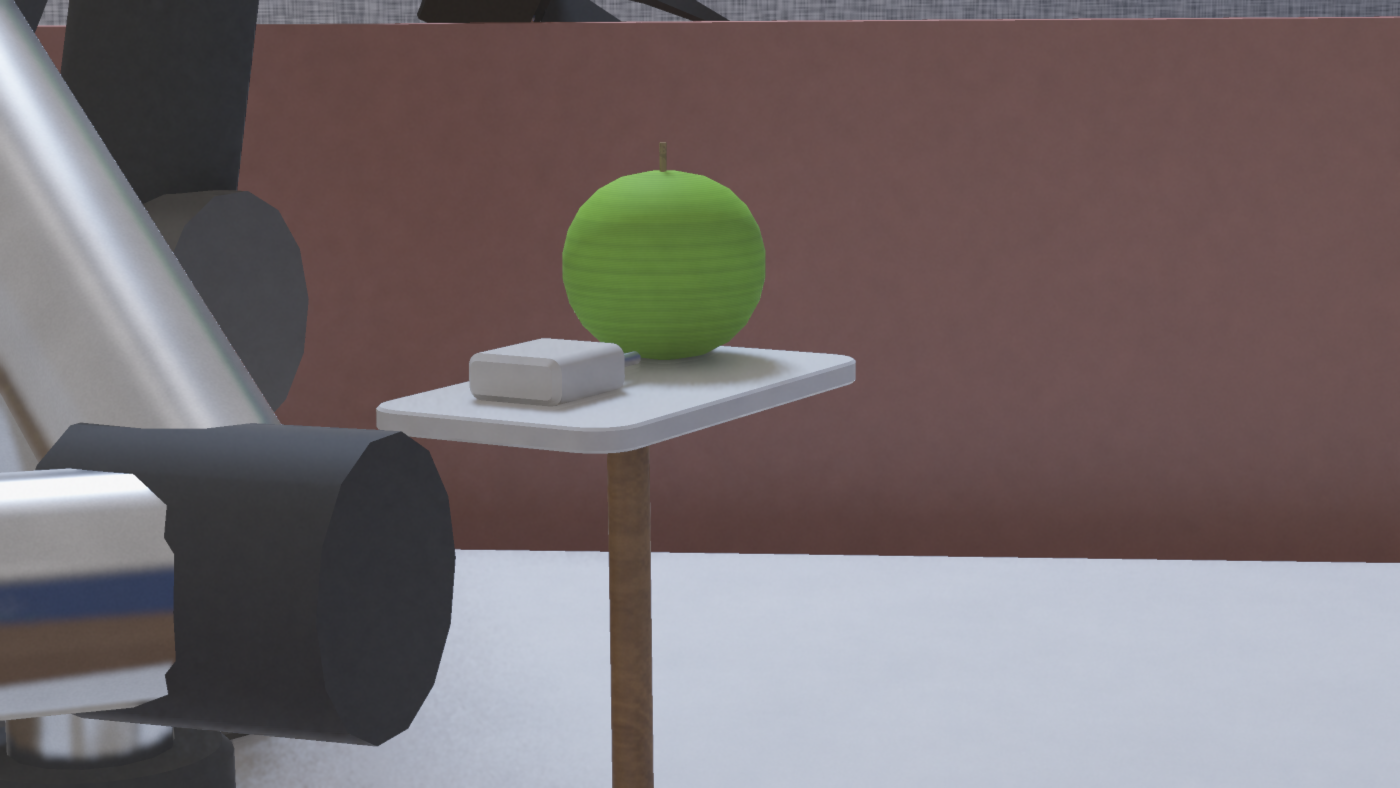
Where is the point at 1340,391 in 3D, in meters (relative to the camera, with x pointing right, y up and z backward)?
(0.346, 0.001, -1.532)

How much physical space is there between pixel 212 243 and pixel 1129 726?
0.419m

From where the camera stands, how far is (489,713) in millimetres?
1186

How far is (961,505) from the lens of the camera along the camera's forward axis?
5.134 feet

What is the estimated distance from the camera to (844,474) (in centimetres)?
156.9

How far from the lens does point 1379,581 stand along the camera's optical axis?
1.410 m

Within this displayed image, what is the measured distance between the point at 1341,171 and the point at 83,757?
0.804 metres

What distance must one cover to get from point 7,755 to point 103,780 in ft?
0.169

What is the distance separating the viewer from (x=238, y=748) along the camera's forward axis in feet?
3.735

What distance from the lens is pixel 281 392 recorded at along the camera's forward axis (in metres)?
1.174

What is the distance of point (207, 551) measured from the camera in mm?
670

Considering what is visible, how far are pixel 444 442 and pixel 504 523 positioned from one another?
0.057m

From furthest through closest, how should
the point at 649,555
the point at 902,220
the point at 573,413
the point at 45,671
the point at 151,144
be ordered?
1. the point at 902,220
2. the point at 151,144
3. the point at 649,555
4. the point at 573,413
5. the point at 45,671

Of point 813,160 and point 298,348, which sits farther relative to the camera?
point 813,160

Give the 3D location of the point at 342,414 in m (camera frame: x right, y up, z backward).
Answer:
(-0.201, -0.012, -1.596)

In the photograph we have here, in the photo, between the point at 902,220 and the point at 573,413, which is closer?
the point at 573,413

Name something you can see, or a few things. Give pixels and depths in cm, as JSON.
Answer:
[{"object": "charger", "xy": [548, 371], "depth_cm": 89.5}]

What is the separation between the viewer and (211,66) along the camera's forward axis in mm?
1148
